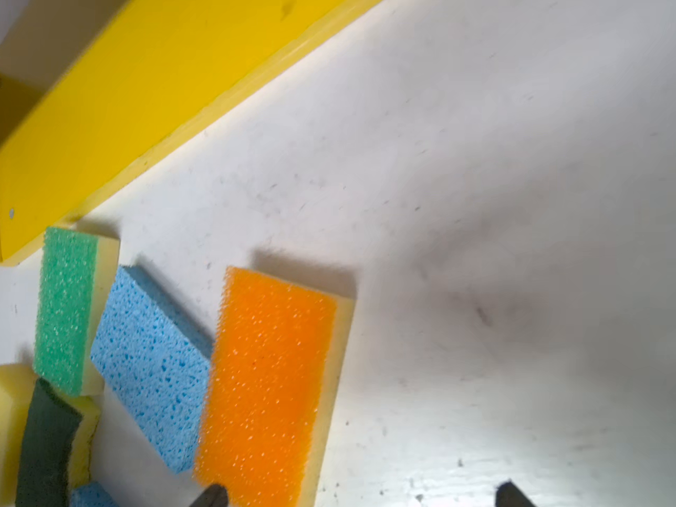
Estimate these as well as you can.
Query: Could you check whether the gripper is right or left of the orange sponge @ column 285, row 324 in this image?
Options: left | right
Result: right
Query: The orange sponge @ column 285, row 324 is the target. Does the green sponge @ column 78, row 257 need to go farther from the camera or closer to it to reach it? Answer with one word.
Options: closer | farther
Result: closer
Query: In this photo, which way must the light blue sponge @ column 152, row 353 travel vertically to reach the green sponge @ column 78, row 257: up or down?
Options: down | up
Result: up
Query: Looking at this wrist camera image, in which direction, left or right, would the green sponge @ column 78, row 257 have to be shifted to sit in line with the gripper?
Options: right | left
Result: right
